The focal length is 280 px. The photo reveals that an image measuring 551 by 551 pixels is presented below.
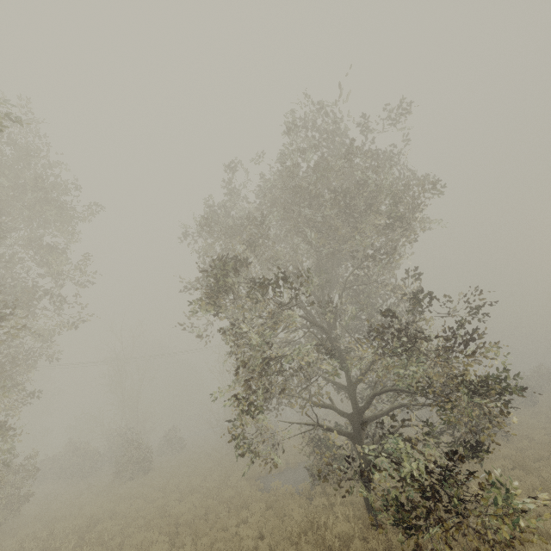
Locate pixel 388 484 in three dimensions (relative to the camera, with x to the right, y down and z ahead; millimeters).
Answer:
(3071, 5663, 7473)

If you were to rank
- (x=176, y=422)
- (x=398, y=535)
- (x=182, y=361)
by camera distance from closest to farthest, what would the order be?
(x=398, y=535) < (x=176, y=422) < (x=182, y=361)

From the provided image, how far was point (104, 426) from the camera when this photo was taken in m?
30.8

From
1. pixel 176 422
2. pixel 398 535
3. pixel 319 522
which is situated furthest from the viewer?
pixel 176 422

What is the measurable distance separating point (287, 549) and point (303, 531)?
2.48 m

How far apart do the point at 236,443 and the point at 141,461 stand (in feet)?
62.9

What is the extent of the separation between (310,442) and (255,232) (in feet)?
36.5

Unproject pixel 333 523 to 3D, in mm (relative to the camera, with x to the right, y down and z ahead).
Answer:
(2090, 8931, 9906)

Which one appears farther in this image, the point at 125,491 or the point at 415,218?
the point at 125,491

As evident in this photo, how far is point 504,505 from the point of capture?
6102mm

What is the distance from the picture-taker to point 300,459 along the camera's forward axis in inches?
801

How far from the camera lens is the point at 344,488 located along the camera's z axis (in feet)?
42.1

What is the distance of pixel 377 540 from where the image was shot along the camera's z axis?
8148 millimetres

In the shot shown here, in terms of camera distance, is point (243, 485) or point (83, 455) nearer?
point (243, 485)

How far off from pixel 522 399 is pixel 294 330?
28397 millimetres

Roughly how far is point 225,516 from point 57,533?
356 inches

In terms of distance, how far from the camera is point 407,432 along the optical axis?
73.9 ft

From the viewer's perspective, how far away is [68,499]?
18000mm

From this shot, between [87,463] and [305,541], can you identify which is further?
[87,463]

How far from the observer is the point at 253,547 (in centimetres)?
985
